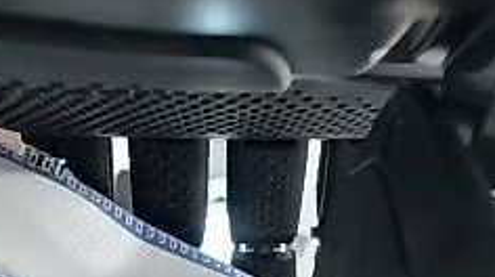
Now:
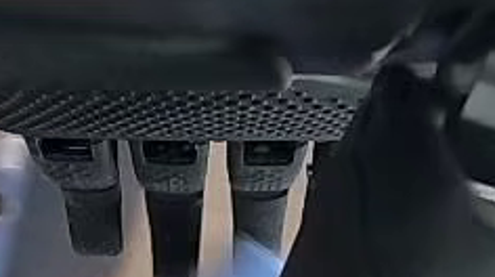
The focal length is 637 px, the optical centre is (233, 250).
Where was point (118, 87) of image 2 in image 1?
on the gripper
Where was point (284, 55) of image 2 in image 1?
on the gripper
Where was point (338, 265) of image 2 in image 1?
on the gripper
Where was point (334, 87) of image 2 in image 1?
on the gripper
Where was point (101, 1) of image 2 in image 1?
on the gripper
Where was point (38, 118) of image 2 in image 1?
on the gripper
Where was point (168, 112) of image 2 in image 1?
on the gripper
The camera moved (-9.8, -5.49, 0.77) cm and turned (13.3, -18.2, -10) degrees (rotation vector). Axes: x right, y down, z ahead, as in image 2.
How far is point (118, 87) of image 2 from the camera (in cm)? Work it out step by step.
Match in image 1: it moves with the camera, so can't triangulate
Estimated depth: about 6.9 cm
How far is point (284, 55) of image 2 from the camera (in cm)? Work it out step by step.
Match in image 1: it moves with the camera, so can't triangulate
Estimated depth: about 6.2 cm
